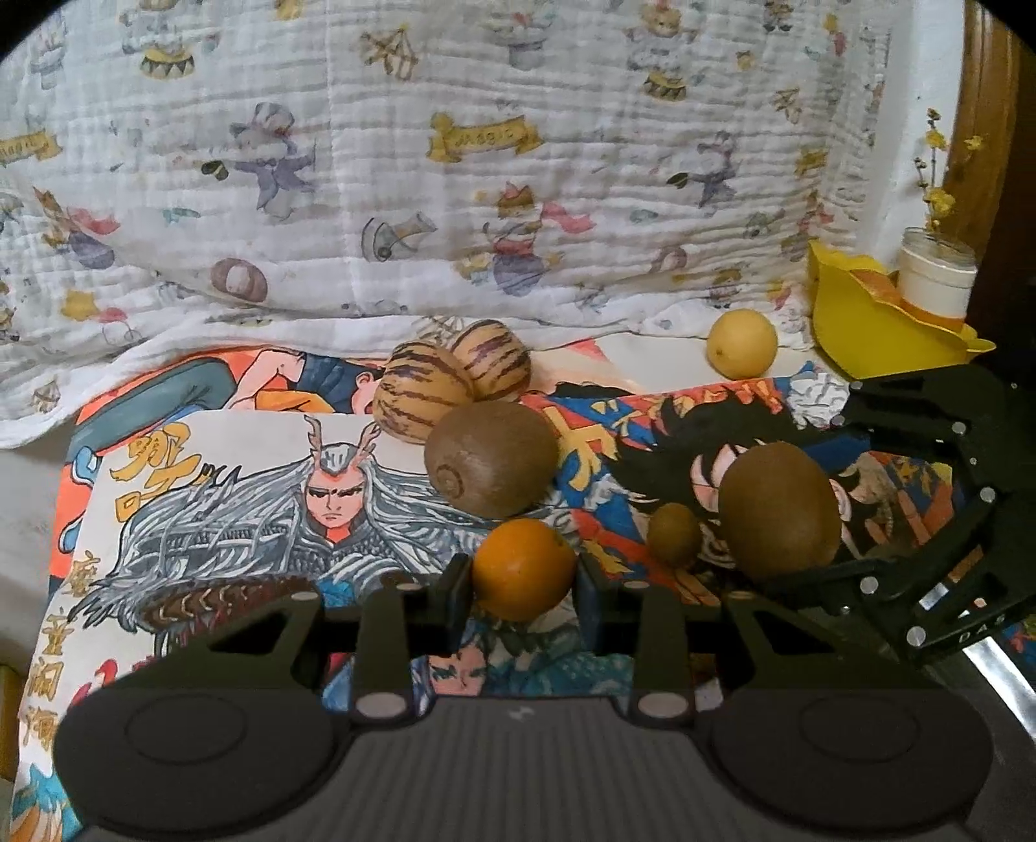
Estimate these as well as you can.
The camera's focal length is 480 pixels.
Query: Raising the minimum range of a depth filter until one of the yellow fruit at column 743, row 337 or the brown kiwi at column 491, row 457 is dropped, which goes first?
Result: the brown kiwi
Query: Would the brown kiwi at column 491, row 457 need a longer hook than the yellow fruit at column 743, row 337 to pull it in to the camera?
Result: no
Query: Suppose the yellow fruit at column 743, row 337 slid a tiny bit left within the picture. Would its on-screen distance from the brown kiwi at column 491, row 457 grow?
Result: no
Query: If someone said the yellow fruit at column 743, row 337 is to the right of the brown kiwi at column 491, row 457 in this photo, would they be wrong?
Result: no
